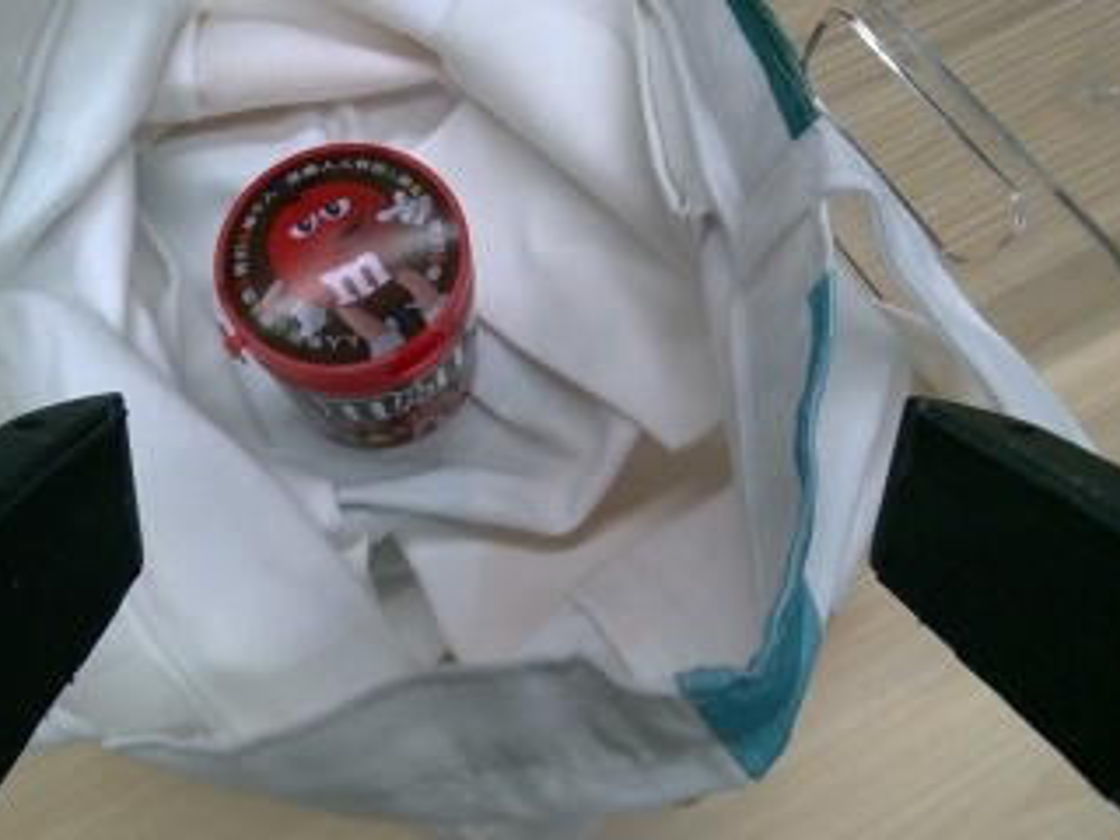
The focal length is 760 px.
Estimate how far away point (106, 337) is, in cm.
21.1
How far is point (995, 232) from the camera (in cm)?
27.5
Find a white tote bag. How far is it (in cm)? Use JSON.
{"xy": [474, 628], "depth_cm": 20.7}
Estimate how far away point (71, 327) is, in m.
0.211
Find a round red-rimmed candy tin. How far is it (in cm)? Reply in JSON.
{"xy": [344, 250], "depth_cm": 18.5}
